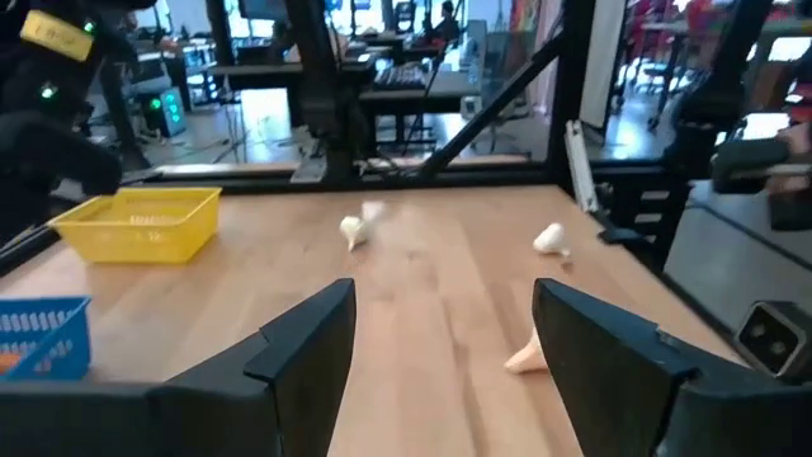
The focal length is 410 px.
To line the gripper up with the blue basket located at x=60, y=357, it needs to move 0.26 metres to the left.
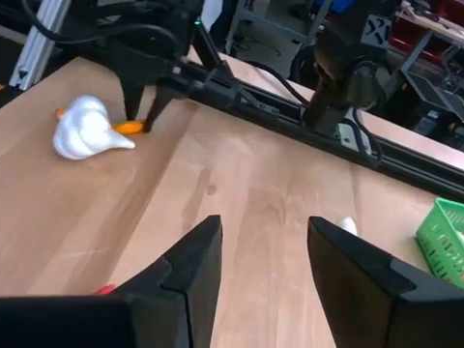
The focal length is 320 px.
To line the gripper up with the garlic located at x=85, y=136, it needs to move 0.14 metres to the left.
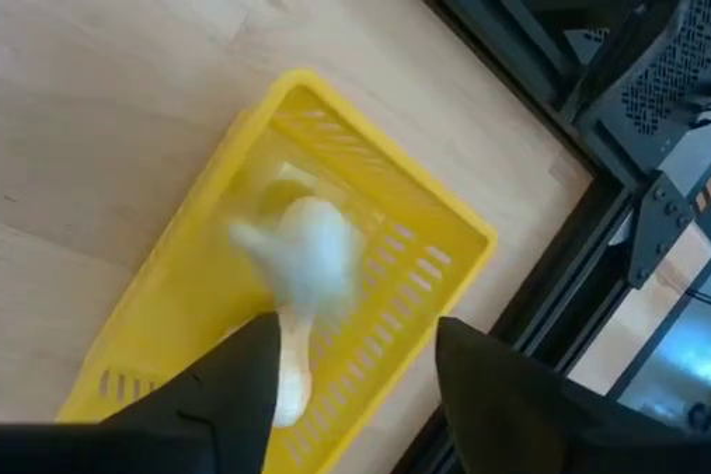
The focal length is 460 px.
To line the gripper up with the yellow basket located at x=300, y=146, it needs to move 0.02 metres to the left.
